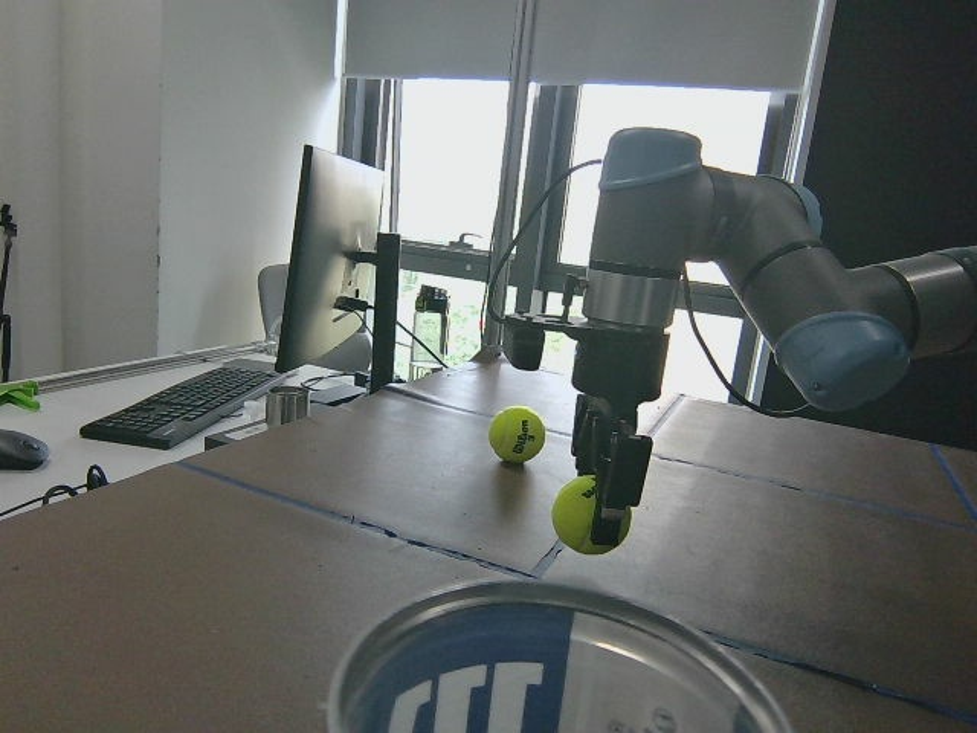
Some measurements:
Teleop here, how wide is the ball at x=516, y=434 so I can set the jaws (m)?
0.064 m
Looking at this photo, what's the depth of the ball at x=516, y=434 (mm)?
821 mm
